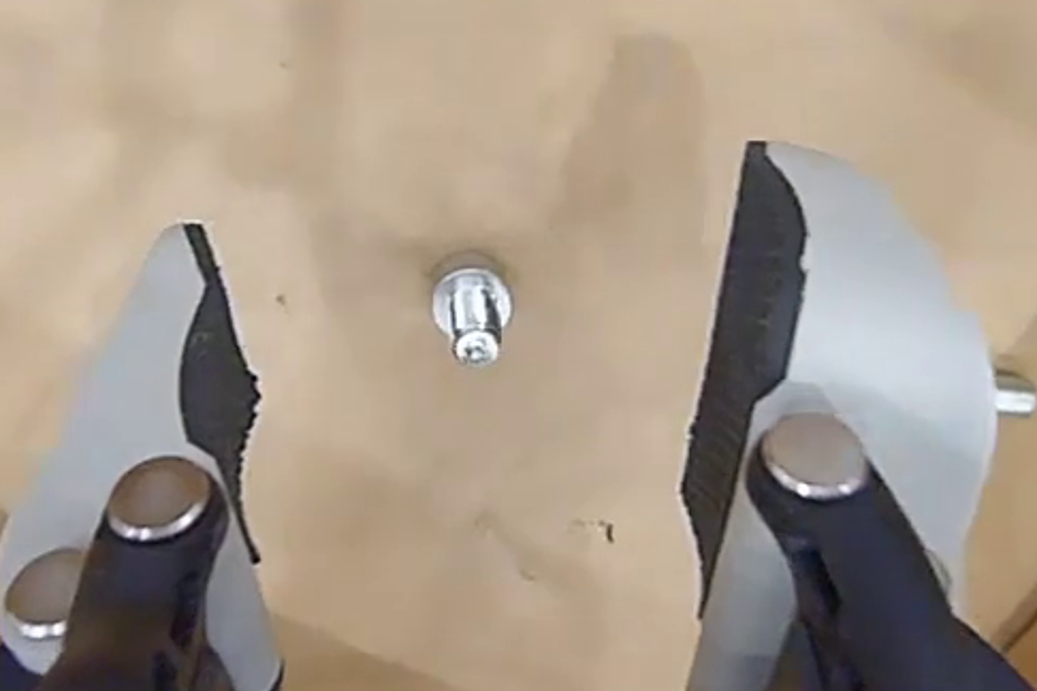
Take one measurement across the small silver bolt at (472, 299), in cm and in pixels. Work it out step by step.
Physical size: about 1.7 cm
Edges: (472, 259), (472, 367)
Size in pixels = 367 - 259 = 108 px
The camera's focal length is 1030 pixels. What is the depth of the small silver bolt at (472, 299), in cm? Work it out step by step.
Depth = focal length * physical size / size in pixels = 1030 * 1.7 / 108 = 16.2 cm
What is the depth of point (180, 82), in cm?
14.8
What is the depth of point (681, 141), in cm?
15.7
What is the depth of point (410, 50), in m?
0.149
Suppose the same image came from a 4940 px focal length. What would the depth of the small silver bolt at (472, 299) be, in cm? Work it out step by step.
Depth = focal length * physical size / size in pixels = 4940 * 1.7 / 108 = 77.8 cm
